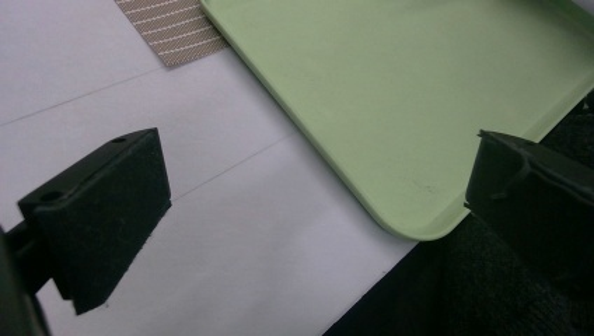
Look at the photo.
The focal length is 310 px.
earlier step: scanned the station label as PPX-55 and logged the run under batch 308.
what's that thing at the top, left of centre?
it's a piece of brownish woven material with pale stripes, like the corner of a placemat.
When you look at this photo, can you tell me which of the two, the spot at pixel (388,179) or the spot at pixel (181,217), is positioned farther away from the camera that took it?
the spot at pixel (388,179)
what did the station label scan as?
PPX-55
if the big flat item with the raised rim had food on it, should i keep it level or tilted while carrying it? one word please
level
I want to know how far the pale green tray at (392,90) is from the camera. Use metres.
approximately 0.244 m
Which has the lower depth value, the spot at pixel (364,228) or the spot at pixel (133,296)?
the spot at pixel (133,296)
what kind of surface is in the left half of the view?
a plain white tabletop with seams
How far back from the lens is the spot at pixel (542,234) in metres?
approximately 0.063 m
